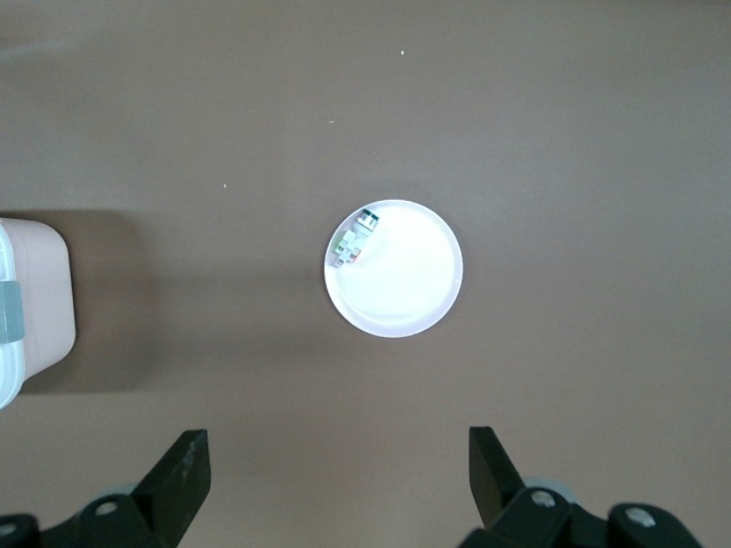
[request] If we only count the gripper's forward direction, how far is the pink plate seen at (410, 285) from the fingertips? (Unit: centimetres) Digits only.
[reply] 44
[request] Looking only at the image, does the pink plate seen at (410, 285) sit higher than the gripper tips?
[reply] yes
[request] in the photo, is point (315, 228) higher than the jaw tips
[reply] yes
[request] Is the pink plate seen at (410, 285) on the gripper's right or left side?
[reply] right
